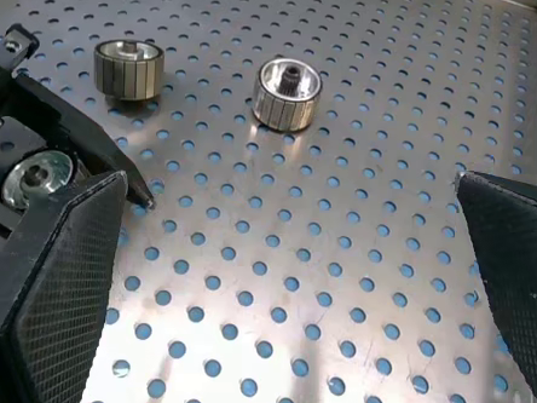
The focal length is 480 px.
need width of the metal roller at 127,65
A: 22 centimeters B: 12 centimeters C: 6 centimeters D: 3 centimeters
D
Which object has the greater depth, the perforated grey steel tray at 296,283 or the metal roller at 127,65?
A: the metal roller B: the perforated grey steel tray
A
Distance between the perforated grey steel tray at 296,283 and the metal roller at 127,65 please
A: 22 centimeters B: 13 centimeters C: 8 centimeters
B
